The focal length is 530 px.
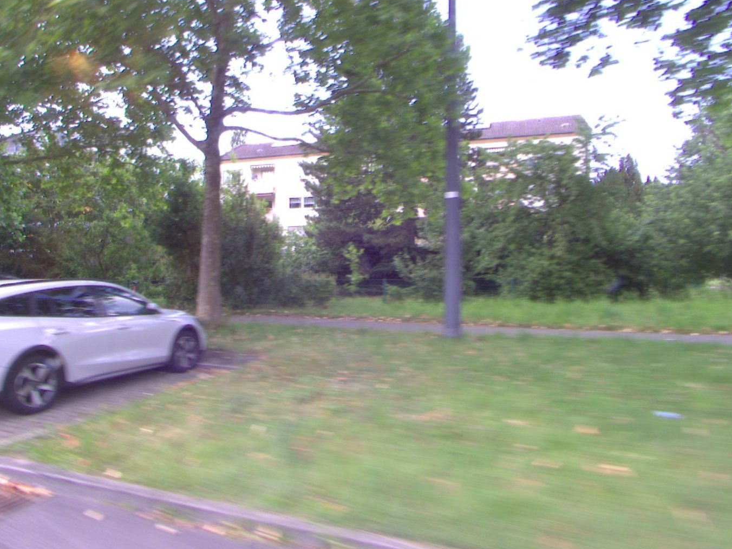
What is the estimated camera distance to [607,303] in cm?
1808

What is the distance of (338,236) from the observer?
2773cm

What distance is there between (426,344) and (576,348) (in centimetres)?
279

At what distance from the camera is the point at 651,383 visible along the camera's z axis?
22.0 feet

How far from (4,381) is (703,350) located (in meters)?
10.9

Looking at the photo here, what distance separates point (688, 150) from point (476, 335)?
16.6 m

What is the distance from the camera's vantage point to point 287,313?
57.4ft

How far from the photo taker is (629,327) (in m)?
14.1

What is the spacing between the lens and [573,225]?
22.9 m

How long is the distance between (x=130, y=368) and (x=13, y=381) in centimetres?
177

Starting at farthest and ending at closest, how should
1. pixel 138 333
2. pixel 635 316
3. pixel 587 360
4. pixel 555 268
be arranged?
pixel 555 268 → pixel 635 316 → pixel 587 360 → pixel 138 333

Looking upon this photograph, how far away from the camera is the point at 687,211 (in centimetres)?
2139

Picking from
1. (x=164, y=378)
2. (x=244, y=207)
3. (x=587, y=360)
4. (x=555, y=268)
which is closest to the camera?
(x=164, y=378)

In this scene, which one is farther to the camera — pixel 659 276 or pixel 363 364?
pixel 659 276

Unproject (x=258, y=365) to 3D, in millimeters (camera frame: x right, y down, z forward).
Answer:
(-1691, 1365, 8187)

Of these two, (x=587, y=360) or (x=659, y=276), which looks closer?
(x=587, y=360)

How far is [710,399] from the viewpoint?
18.5 ft

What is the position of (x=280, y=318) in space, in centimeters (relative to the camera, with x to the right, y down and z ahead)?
(-278, 136, 1700)

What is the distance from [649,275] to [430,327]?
1072 centimetres

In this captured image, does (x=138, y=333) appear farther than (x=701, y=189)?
No

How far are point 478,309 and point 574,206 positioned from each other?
574cm

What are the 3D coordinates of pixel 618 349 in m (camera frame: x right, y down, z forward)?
(4.59, 1.32, 10.16)

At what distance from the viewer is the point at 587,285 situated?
2021 centimetres
